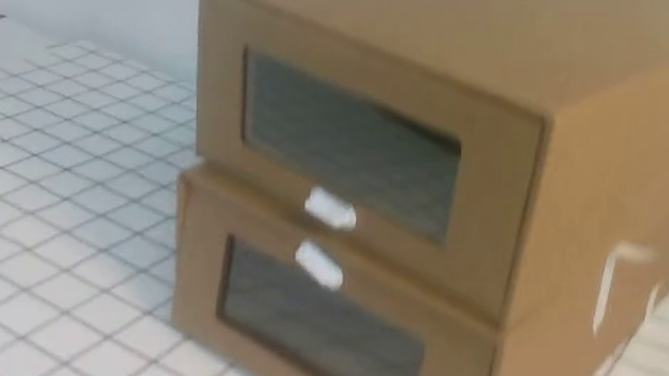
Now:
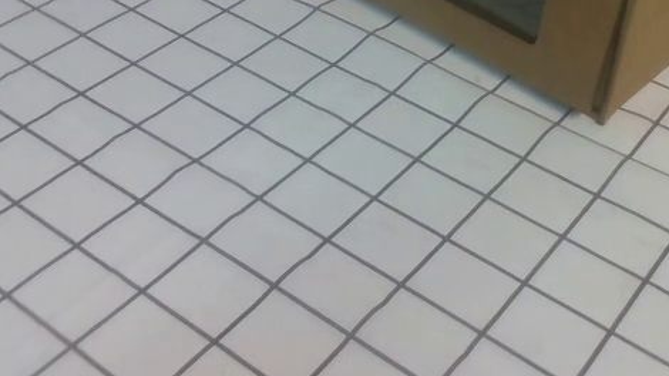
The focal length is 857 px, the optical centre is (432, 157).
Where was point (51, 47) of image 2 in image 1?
out of view
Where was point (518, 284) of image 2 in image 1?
out of view
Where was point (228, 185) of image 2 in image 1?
out of view
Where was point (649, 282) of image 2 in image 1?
out of view
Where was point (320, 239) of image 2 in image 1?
out of view
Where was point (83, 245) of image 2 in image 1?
out of view
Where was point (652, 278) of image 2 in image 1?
out of view
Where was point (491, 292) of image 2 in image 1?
out of view
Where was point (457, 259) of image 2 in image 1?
out of view
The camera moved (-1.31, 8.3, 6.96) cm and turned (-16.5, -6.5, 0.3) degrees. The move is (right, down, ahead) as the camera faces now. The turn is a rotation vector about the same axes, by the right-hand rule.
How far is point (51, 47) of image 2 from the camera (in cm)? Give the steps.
Same point in image 1: out of view, so can't triangulate
Depth by eye ~ 55.6 cm
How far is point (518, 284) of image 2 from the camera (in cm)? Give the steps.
Same point in image 1: out of view, so can't triangulate
Depth by eye ~ 43.1 cm
